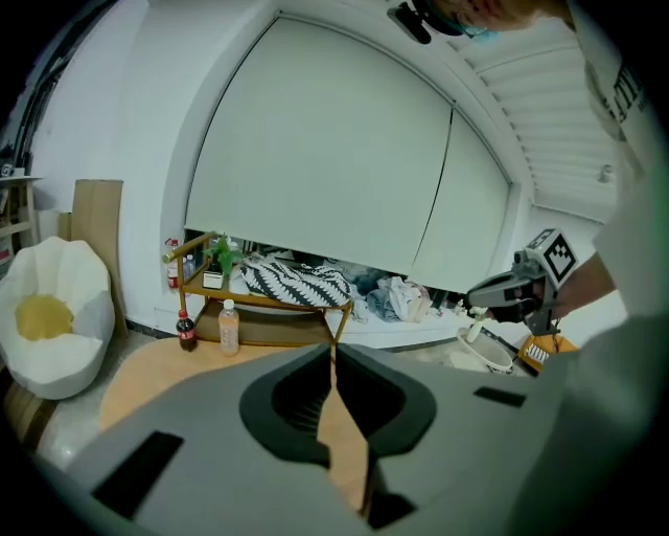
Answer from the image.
Operator: What distance is there between point (x=344, y=298) and the striped cloth near (x=293, y=280)? Give it in millimetres.
Robot: roughly 218 mm
Operator: Point (x=325, y=168) is further than the striped cloth near (x=293, y=280) by how much? Give it in millimetres.
Robot: Depth difference is 307 mm.
Operator: Is the wooden shelf near (x=266, y=302) more than 1000 mm from where the picture was taken?
Robot: No.
